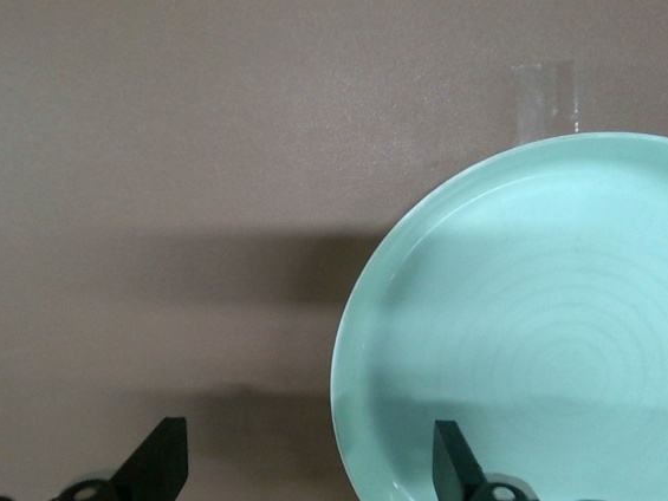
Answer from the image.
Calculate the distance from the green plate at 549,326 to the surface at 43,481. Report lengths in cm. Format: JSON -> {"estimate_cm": 22.3}
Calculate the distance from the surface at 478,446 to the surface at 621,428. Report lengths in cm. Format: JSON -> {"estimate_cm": 5.4}
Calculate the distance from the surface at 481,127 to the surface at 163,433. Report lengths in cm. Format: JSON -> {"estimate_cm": 14.6}
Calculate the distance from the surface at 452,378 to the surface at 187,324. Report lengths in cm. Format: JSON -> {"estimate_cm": 10.6}
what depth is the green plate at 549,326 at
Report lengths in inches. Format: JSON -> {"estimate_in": 6.6}
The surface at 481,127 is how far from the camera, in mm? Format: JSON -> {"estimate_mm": 163}
